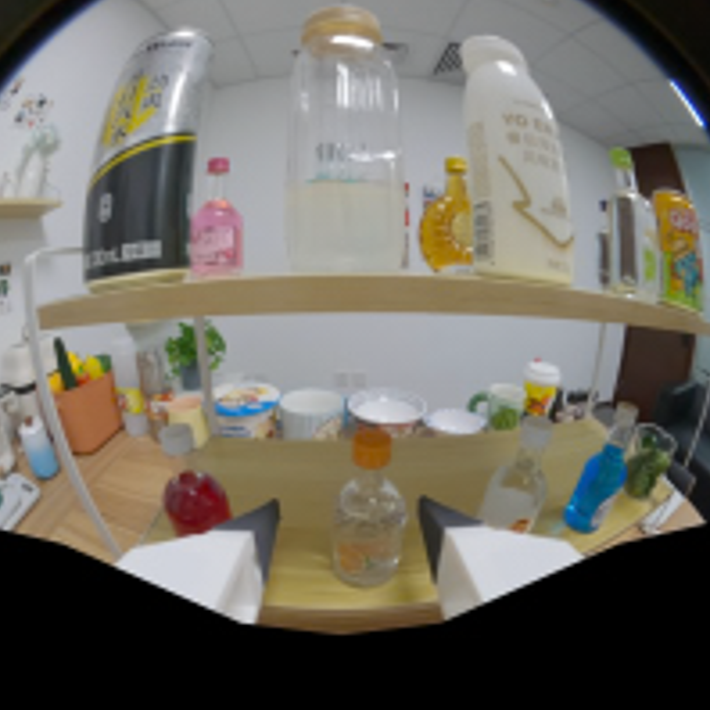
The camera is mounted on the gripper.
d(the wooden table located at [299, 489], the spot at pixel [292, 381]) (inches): 72.4
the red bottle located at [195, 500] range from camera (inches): 5.2
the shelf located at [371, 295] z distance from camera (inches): 3.5
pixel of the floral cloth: not in this picture
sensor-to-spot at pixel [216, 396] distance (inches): 21.4
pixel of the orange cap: [371, 450]
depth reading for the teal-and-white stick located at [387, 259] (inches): not in this picture
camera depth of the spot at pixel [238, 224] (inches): 8.2
